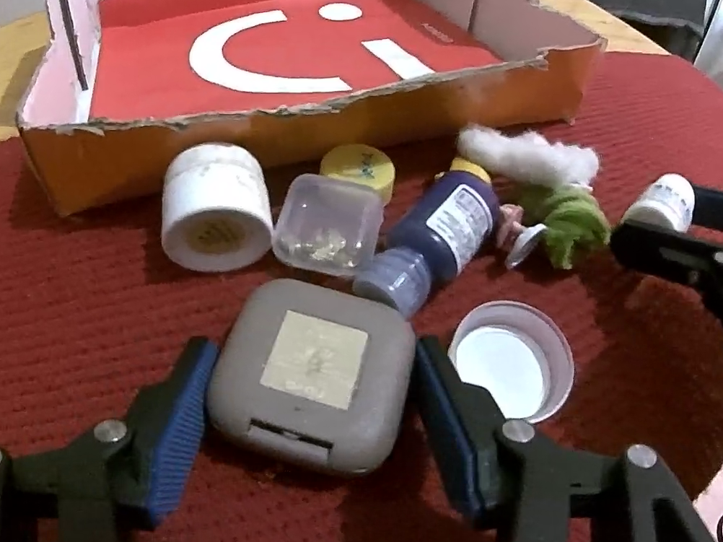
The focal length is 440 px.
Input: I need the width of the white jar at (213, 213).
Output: Around 3.3 cm.
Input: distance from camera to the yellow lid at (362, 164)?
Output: Around 16.8 cm.
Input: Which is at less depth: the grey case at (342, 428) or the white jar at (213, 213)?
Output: The grey case.
